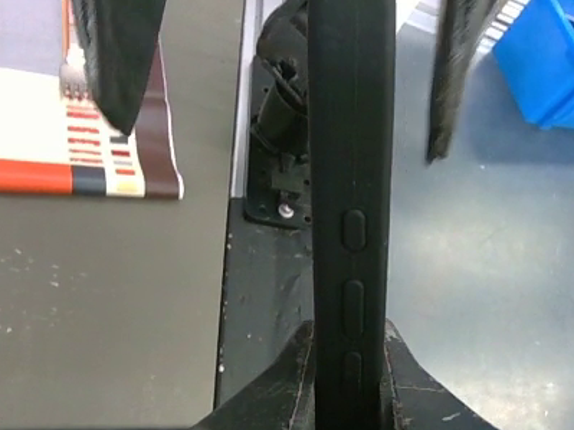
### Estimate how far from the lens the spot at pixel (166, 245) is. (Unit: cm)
44.1

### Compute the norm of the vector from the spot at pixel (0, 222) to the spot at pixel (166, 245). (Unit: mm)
111

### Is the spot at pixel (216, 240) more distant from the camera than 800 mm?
no

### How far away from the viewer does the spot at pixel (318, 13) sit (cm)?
7.9

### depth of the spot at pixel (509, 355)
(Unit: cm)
49.6

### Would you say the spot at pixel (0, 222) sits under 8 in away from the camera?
no

